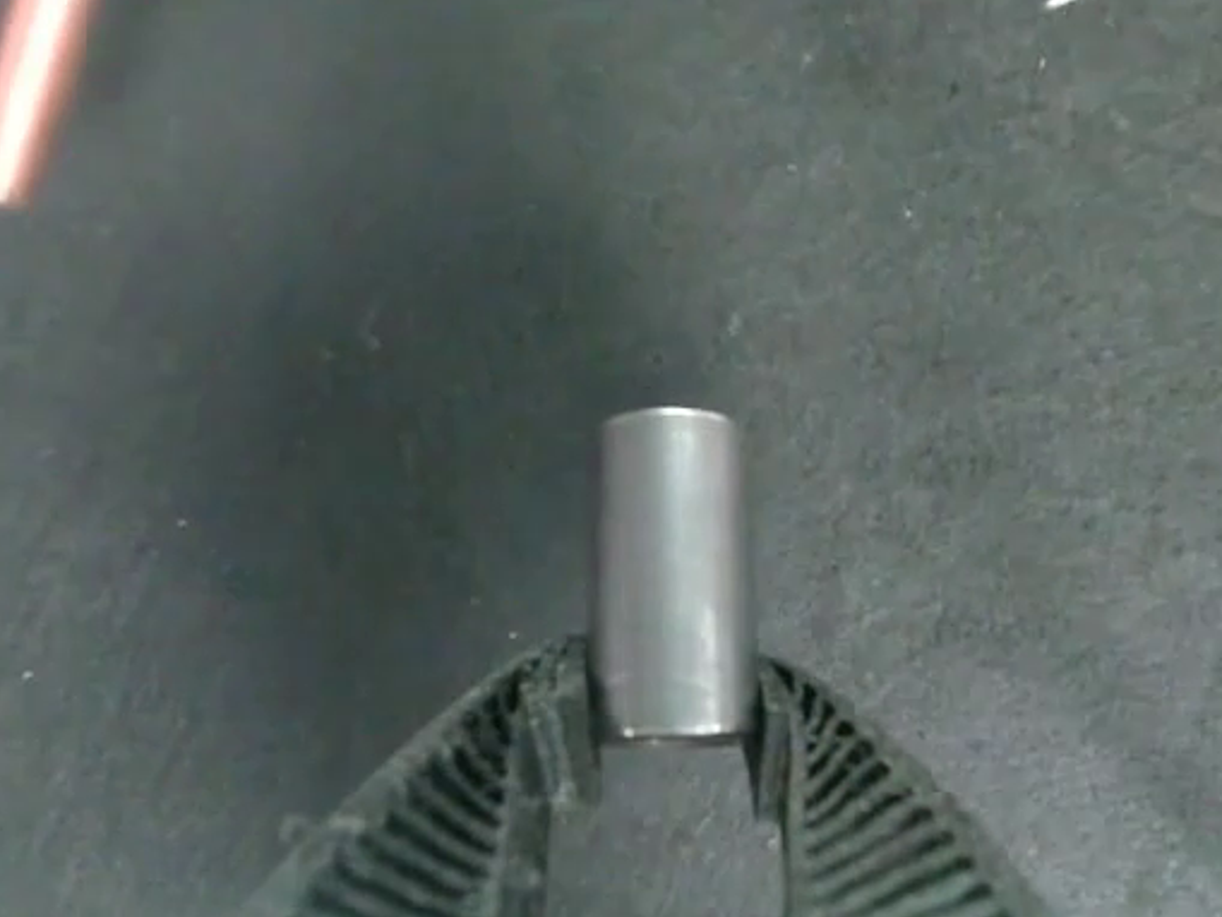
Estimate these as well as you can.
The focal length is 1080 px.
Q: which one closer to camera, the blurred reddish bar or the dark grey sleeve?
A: the dark grey sleeve
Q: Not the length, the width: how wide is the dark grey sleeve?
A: 1.8 cm
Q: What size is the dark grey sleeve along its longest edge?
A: 3.9 cm
